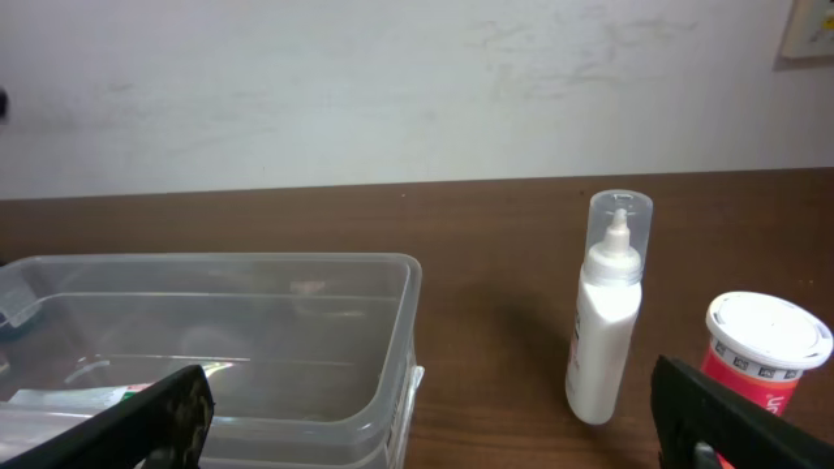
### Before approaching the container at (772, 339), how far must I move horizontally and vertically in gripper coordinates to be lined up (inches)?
You'd move 6.0 in right and 1.8 in down.

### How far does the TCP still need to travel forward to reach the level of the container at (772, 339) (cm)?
About 7.4 cm, forward only.

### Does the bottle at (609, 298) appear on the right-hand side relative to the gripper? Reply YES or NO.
YES.

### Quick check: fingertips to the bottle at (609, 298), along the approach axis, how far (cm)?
11.6 cm more.

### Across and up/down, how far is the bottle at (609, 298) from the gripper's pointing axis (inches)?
It's 4.0 in right and 2.1 in down.

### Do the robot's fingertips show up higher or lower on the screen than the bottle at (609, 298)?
The robot's fingertips are lower in the camera image.

